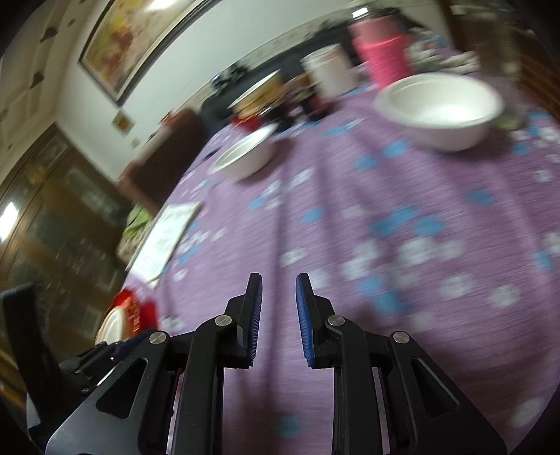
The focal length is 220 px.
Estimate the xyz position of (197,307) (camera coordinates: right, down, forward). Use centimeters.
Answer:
(-9.9, 9.8, 24.3)

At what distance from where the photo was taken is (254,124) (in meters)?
0.475

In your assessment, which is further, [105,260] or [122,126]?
[105,260]

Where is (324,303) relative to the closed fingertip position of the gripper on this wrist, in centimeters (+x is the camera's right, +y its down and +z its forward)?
(2.1, -0.2, -3.7)

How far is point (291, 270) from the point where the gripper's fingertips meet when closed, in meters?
0.073

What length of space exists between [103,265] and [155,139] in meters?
2.179

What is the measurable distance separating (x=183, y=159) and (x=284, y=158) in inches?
57.99

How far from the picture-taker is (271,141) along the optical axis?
1.090 feet

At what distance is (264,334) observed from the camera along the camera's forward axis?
0.571 ft

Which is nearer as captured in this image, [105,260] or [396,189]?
[396,189]

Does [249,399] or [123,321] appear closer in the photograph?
[249,399]

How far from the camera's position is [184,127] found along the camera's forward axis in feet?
5.086

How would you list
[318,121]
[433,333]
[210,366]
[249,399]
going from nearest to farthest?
1. [210,366]
2. [433,333]
3. [249,399]
4. [318,121]

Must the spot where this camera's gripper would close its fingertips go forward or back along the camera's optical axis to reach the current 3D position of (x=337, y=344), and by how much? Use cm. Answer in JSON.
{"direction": "back", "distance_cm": 5.9}

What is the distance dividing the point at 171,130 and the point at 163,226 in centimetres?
139.1

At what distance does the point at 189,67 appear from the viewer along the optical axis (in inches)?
52.82

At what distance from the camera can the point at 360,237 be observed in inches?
7.05

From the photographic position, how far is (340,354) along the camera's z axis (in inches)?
2.46

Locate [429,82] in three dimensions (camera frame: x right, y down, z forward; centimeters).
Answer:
(20.5, -19.7, 18.3)

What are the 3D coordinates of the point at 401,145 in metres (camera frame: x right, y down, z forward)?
(0.148, -0.098, 0.212)

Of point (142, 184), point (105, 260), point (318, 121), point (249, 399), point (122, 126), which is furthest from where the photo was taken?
point (105, 260)

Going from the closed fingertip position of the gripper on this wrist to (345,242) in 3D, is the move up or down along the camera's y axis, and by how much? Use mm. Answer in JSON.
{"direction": "up", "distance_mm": 24}

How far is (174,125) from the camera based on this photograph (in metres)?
1.466

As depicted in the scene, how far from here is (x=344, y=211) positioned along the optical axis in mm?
206

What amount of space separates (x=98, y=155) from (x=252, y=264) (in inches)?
140.33

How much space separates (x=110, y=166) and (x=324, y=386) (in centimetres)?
364.8

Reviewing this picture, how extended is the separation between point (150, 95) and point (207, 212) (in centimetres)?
209.8
